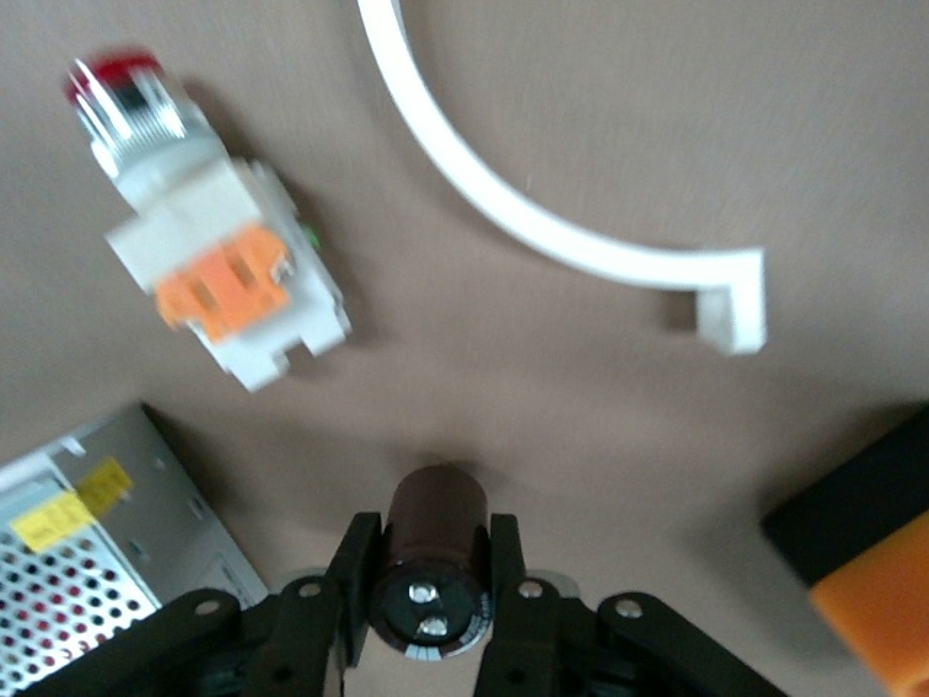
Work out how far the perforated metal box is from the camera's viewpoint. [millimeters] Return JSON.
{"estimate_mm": 144}
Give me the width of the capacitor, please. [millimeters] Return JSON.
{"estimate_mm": 26}
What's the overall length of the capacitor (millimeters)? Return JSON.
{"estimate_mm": 52}
